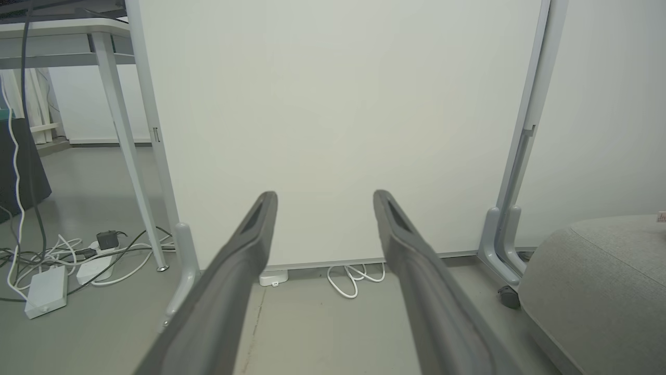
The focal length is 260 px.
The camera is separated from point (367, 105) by 0.67 metres.
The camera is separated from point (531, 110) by 0.73 metres.
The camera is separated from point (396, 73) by 0.65 metres.
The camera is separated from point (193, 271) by 0.76 metres.
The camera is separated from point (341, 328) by 0.69 metres.
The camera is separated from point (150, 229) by 0.87 metres.
